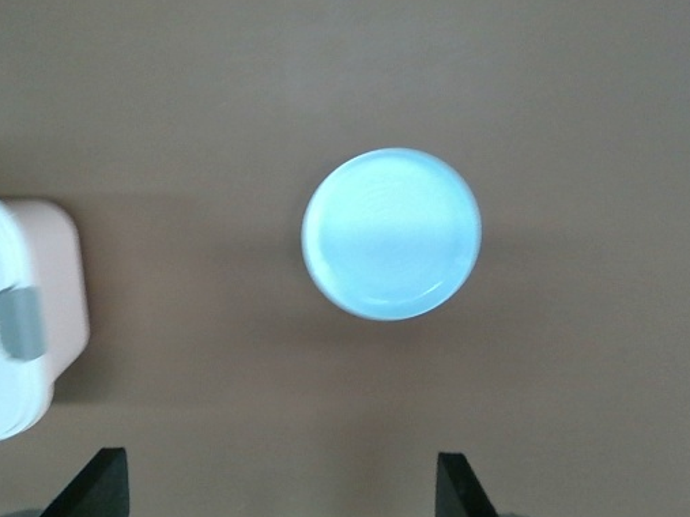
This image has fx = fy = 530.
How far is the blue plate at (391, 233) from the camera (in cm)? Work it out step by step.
Actual size ≈ 18.9 cm
Edge pixels: (301, 234), (481, 234)
Size in the image = 481 − 301 = 180 px
Depth = focal length × actual size / size in the image = 530 × 18.9 / 180 = 55.6 cm
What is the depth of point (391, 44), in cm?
52.8
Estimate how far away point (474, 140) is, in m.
0.546
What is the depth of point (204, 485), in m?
0.666
